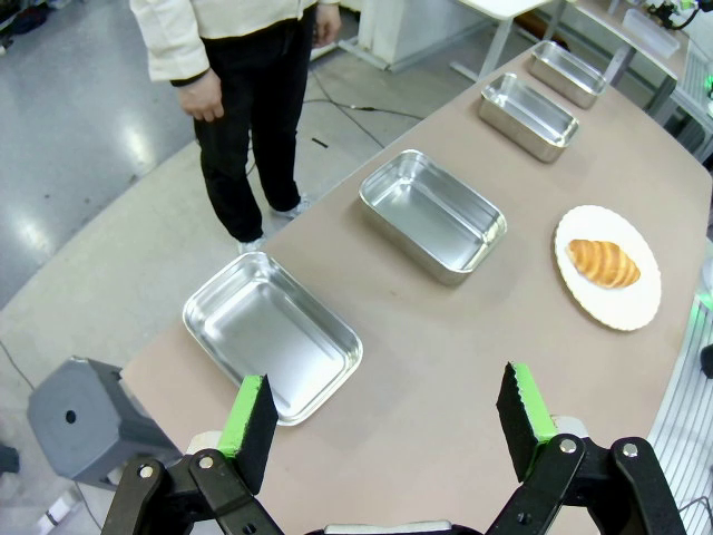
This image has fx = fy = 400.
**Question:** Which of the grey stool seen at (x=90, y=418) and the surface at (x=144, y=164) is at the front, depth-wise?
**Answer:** the grey stool seen at (x=90, y=418)

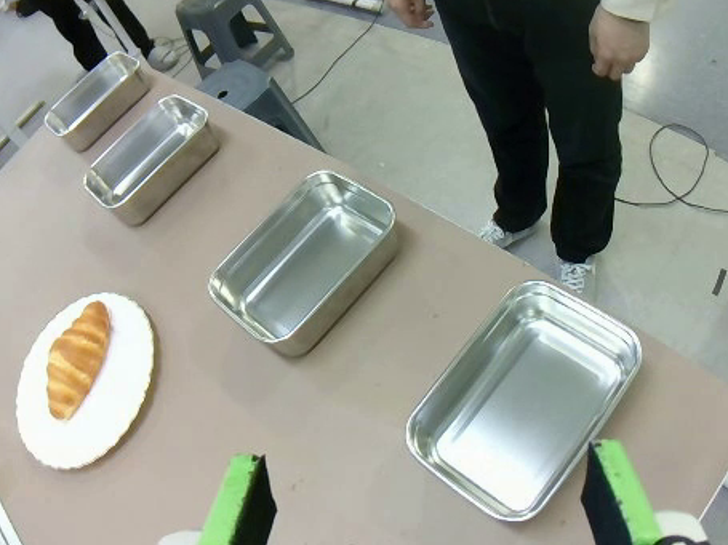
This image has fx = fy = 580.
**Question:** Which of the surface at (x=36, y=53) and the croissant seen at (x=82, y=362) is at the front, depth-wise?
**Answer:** the croissant seen at (x=82, y=362)

